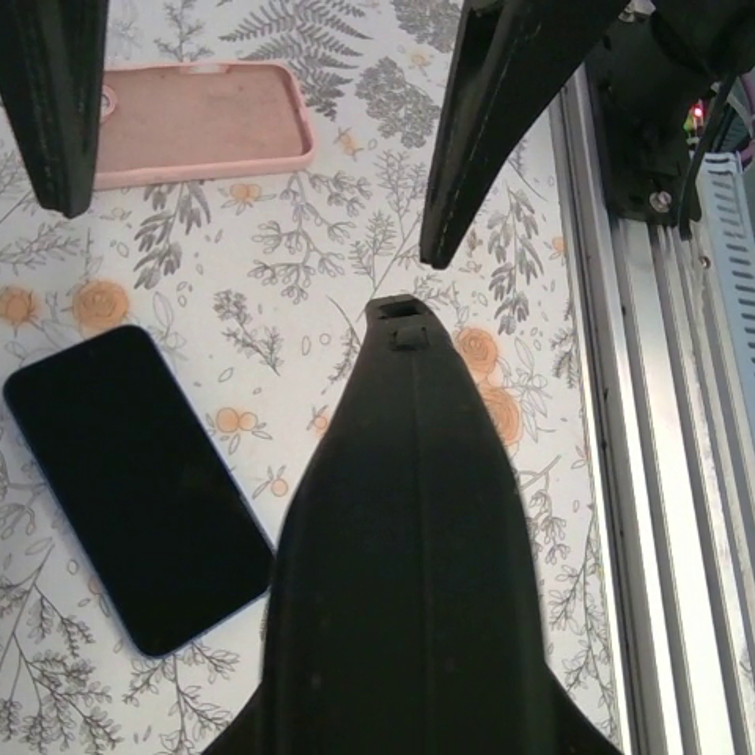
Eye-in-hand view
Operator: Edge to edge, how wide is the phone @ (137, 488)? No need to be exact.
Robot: Just about 7 cm.
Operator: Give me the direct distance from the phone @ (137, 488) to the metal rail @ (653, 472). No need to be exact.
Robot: It comes to 28 cm.
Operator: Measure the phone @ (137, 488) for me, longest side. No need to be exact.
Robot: I'd say 15 cm.
